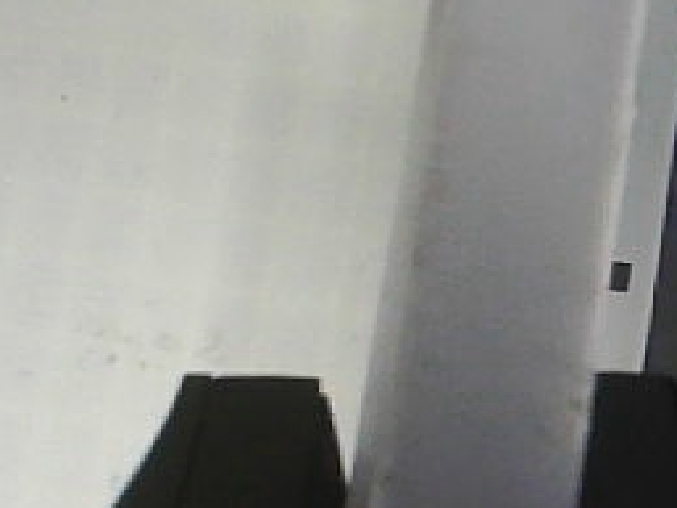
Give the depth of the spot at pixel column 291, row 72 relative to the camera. Approx. 0.332 m.
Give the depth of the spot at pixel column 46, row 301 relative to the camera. Approx. 0.343 m.
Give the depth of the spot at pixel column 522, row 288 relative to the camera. Approx. 0.098 m.
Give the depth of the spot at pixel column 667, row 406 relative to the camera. Approx. 0.108 m.
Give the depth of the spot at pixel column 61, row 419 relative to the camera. Approx. 0.340 m.
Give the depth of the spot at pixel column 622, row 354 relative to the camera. Approx. 0.298 m.
